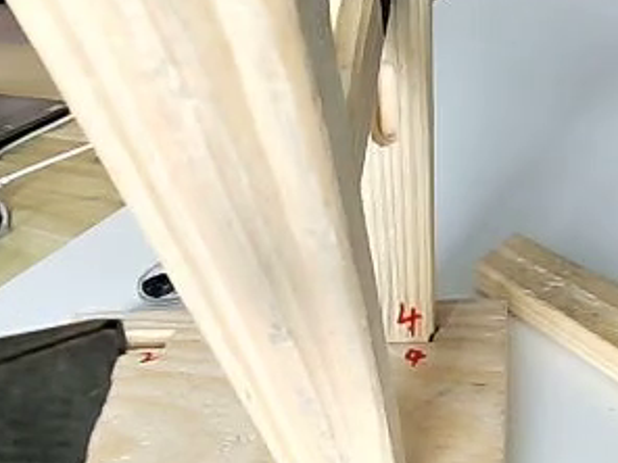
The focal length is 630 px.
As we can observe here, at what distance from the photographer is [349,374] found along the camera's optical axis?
15.5 cm

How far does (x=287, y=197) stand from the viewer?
118 millimetres

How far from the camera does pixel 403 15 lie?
0.721 ft

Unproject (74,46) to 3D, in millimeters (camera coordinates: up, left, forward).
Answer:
(27, 34, 106)

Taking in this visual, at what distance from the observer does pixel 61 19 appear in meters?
0.10

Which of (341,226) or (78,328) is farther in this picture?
(341,226)

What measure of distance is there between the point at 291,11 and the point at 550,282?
25.8cm

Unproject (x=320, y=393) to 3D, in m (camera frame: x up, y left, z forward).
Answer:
(-0.041, -0.003, 0.157)

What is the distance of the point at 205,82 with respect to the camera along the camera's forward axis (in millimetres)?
106

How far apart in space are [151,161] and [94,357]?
38 mm

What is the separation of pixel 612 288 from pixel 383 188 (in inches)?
5.48

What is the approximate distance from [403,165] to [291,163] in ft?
0.45

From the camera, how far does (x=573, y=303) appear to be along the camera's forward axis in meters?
0.30

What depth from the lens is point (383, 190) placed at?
0.823 ft

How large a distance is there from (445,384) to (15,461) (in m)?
0.21

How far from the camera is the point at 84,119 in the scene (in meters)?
0.12

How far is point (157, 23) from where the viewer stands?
0.10m

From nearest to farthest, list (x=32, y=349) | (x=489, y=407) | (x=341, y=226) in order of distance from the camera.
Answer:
1. (x=32, y=349)
2. (x=341, y=226)
3. (x=489, y=407)

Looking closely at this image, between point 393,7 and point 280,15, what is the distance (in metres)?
0.13

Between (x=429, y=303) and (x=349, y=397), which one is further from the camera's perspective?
(x=429, y=303)

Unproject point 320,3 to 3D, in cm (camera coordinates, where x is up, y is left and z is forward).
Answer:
(3.6, -0.3, 10.9)

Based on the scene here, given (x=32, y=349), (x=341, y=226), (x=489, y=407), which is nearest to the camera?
(x=32, y=349)
